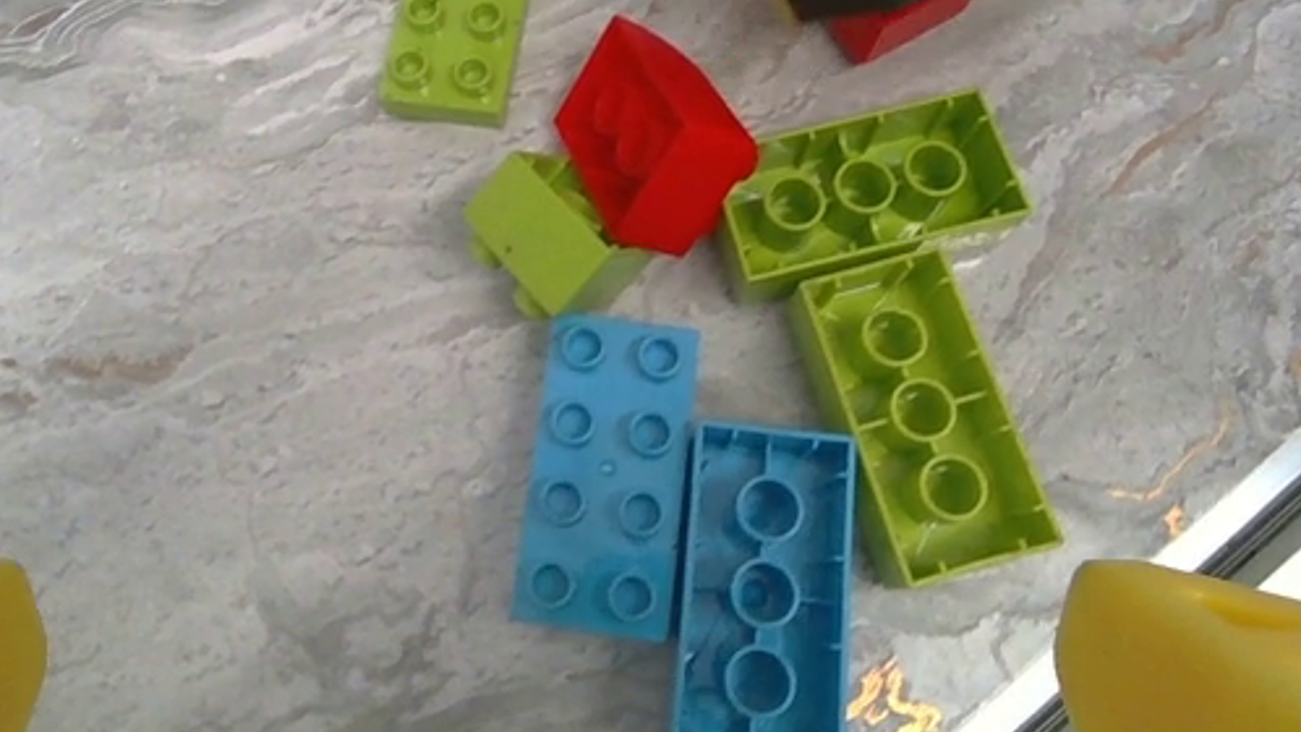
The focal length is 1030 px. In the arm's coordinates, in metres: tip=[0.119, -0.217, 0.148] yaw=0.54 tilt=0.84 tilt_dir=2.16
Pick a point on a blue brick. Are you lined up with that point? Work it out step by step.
Blue brick: at (607, 487)
Where the gripper would land if it went straight down: (578, 639)
Offset right in the image ≈ 0.007 m
Offset up in the image ≈ 0.029 m
Image right, in the arm's axes = (cos(yaw), sin(yaw)) = (cos(0.54), sin(0.54)) = (0.858, 0.514)
Image up, in the arm's axes = (-sin(yaw), cos(yaw)) = (-0.514, 0.858)
Move = offset right * image right + offset up * image up = 0.007 * (0.858, 0.514) + 0.029 * (-0.514, 0.858) = (-0.009, 0.028) m
Target = tip + move = (0.119, -0.217) + (-0.009, 0.028) = (0.110, -0.189) m
Distance to move = sqrt((-0.009)^2 + 0.028^2) = 0.029 m
Lined up (within 0.02 m)? 0.029 >= 0.02, so no
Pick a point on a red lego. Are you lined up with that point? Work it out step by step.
Red lego: at (659, 147)
Where the gripper would land if it went straight down: (578, 639)
Offset right in the image ≈ 0.018 m
Offset up in the image ≈ 0.095 m
Image right, in the arm's axes = (cos(yaw), sin(yaw)) = (cos(0.54), sin(0.54)) = (0.858, 0.514)
Image up, in the arm's axes = (-sin(yaw), cos(yaw)) = (-0.514, 0.858)
Move = offset right * image right + offset up * image up = 0.018 * (0.858, 0.514) + 0.095 * (-0.514, 0.858) = (-0.033, 0.091) m
Target = tip + move = (0.119, -0.217) + (-0.033, 0.091) = (0.086, -0.126) m
Distance to move = sqrt((-0.033)^2 + 0.091^2) = 0.097 m
Lined up (within 0.02 m)? 0.097 >= 0.02, so no
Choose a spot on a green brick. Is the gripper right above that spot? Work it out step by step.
Green brick: at (954, 505)
Where the gripper would land if it went straight down: (578, 639)
Offset right in the image ≈ 0.075 m
Offset up in the image ≈ 0.025 m
Image right, in the arm's axes = (cos(yaw), sin(yaw)) = (cos(0.54), sin(0.54)) = (0.858, 0.514)
Image up, in the arm's axes = (-sin(yaw), cos(yaw)) = (-0.514, 0.858)
Move = offset right * image right + offset up * image up = 0.075 * (0.858, 0.514) + 0.025 * (-0.514, 0.858) = (0.051, 0.060) m
Target = tip + move = (0.119, -0.217) + (0.051, 0.060) = (0.170, -0.157) m
Distance to move = sqrt(0.051^2 + 0.060^2) = 0.079 m
Lined up (within 0.02 m)? 0.079 >= 0.02, so no
